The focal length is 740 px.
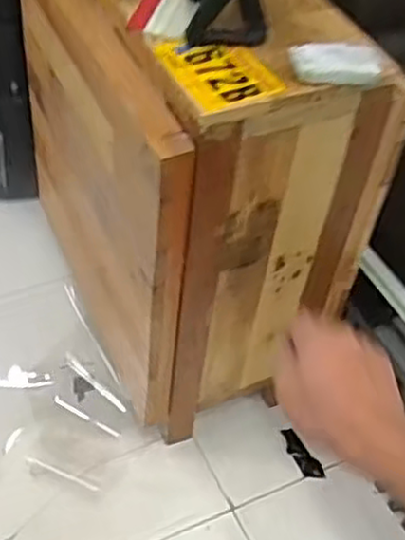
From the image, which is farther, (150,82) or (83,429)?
(83,429)

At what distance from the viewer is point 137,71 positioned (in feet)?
2.887

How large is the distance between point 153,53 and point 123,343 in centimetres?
52.0

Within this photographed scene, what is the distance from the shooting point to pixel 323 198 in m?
1.003

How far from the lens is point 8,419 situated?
135.7cm

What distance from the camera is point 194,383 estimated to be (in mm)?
1233

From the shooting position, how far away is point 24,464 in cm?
128.1

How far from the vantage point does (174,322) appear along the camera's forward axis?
107.3 cm

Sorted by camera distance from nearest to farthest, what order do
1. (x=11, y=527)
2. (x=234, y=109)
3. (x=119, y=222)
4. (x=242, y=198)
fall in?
(x=234, y=109)
(x=242, y=198)
(x=119, y=222)
(x=11, y=527)

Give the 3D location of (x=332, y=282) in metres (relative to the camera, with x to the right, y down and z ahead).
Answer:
(0.205, 0.019, 1.173)

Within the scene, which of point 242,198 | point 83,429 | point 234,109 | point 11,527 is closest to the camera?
point 234,109

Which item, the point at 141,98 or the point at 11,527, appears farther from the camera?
the point at 11,527

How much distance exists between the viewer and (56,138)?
131.2 cm

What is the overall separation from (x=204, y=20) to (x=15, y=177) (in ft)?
2.770

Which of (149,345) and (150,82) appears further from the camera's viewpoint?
(149,345)

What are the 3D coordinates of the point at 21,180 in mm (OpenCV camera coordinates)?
(-393, -193, 1585)

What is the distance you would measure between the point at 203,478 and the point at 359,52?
31.39 inches

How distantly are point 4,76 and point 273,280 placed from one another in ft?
2.435

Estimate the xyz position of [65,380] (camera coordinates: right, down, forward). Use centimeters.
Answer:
(-26.4, 21.2, 141.7)

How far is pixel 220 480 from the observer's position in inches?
52.11

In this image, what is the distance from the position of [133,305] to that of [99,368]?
38.1 centimetres

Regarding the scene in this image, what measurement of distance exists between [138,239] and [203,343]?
244 millimetres

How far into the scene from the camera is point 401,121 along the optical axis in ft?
3.126
